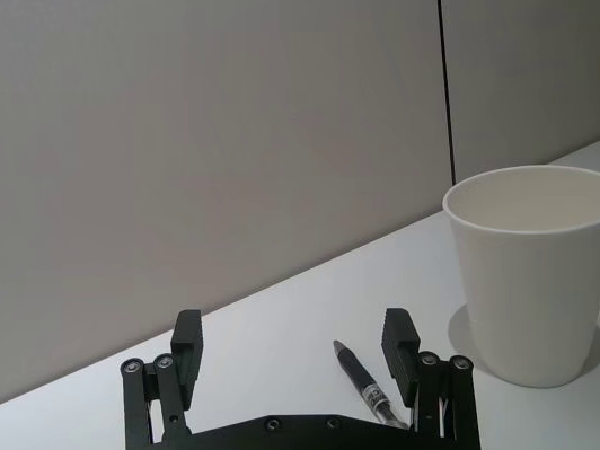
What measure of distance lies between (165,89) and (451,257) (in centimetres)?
28.8

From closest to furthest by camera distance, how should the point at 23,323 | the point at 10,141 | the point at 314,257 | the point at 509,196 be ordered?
1. the point at 509,196
2. the point at 10,141
3. the point at 23,323
4. the point at 314,257

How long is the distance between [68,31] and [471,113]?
0.392 m

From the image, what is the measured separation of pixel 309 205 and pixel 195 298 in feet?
0.459

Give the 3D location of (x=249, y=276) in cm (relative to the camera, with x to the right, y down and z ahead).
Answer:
(-4.9, 5.0, 42.9)

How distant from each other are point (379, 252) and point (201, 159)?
198 mm

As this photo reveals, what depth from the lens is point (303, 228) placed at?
0.439 metres

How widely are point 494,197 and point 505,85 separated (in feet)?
0.877

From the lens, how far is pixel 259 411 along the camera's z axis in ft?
0.968

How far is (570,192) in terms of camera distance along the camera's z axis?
0.852 ft

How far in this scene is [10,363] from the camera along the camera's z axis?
35.4cm

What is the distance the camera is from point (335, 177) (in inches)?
17.19

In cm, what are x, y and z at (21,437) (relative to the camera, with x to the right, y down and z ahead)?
(-20.8, 15.9, 31.6)

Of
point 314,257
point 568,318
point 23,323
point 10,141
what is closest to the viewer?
point 568,318

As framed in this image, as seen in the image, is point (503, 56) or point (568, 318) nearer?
point (568, 318)

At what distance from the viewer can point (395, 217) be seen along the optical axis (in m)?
0.486

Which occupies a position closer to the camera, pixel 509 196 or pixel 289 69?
pixel 509 196

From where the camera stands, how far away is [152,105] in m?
0.344

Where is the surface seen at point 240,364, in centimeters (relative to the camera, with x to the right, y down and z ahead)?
(-4.6, 10.9, 34.1)

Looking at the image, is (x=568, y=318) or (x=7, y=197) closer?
(x=568, y=318)

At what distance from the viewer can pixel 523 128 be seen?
1.726 feet

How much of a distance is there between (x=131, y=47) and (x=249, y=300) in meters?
0.238

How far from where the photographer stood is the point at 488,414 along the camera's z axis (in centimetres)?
25.8
